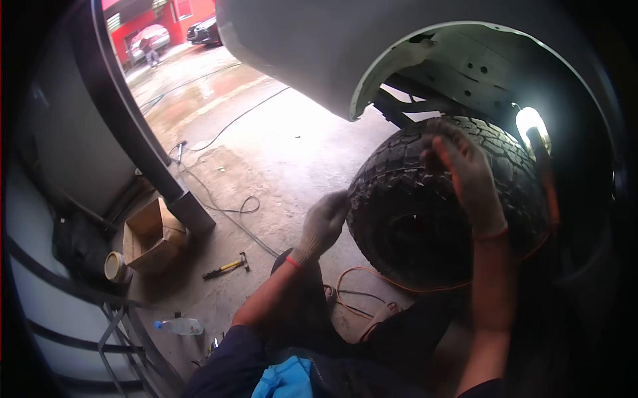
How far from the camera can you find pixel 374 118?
1623 mm

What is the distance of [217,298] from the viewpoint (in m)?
0.898

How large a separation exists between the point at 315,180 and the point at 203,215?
720mm

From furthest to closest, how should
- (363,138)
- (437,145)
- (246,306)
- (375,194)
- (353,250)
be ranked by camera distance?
(363,138), (353,250), (375,194), (246,306), (437,145)

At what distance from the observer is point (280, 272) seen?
38.7 cm

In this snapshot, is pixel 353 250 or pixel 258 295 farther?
pixel 353 250

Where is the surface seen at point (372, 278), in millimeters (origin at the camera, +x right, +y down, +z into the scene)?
(275, 353, 935)

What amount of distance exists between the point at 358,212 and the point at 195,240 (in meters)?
0.928

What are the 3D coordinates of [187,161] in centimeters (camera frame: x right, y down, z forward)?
(-108.7, -38.5, 143.0)

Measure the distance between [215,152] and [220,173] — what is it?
270mm

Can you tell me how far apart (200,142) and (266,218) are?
3.469 feet

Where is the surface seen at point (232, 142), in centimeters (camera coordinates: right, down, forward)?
(-69.6, -53.5, 151.6)

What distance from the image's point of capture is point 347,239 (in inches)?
41.83

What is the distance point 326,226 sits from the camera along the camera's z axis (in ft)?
1.284

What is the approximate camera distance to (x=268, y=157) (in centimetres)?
139.7

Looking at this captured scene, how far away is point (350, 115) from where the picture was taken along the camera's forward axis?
1.756ft

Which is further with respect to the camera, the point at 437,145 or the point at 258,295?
the point at 258,295

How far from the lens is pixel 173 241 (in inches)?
34.07

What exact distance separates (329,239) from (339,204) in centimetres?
7.1

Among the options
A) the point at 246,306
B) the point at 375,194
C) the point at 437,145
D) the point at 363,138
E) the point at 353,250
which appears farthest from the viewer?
the point at 363,138

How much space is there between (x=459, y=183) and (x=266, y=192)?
1.154m

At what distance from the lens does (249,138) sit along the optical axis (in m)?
1.525
